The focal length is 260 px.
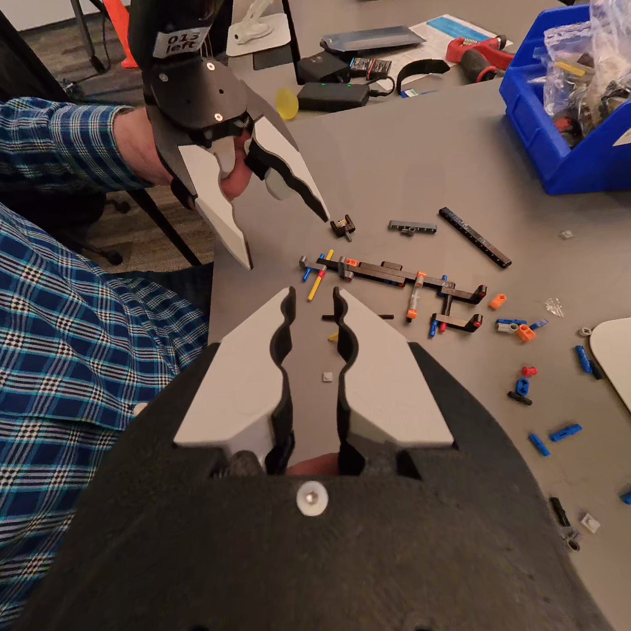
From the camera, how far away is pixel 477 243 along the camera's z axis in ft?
0.970

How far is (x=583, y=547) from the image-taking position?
177 mm

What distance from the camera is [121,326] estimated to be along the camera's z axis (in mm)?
233

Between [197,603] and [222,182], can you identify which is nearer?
[197,603]

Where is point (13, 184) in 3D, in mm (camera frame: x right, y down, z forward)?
(-326, -141, 286)

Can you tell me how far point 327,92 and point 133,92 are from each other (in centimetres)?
283.0

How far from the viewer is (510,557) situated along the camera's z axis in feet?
0.140

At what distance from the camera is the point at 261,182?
39.9 centimetres

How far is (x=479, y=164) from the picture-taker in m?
0.360

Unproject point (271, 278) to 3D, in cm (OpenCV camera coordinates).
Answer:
(-5.2, -4.4, 31.4)

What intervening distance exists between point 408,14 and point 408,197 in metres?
0.677

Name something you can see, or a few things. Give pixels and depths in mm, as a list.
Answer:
- grey table (426, 164): 373 mm
- loose blue pins (565, 432): 203 mm
- black chassis (385, 273): 289 mm

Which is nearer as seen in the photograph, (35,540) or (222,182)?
(35,540)

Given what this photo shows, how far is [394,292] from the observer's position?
11.23 inches

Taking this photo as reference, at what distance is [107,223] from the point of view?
151.0 centimetres

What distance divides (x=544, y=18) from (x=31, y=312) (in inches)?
23.57

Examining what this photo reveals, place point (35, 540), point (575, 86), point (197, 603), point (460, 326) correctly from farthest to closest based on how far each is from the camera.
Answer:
point (575, 86)
point (460, 326)
point (35, 540)
point (197, 603)

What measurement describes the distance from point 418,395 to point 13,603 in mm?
251
